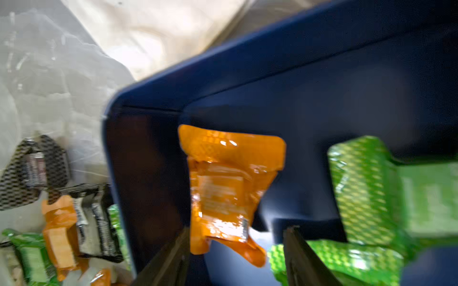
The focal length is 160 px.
Q1. Hey, is the orange cookie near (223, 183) within 10 mm of your fingertips right now?
A1. No.

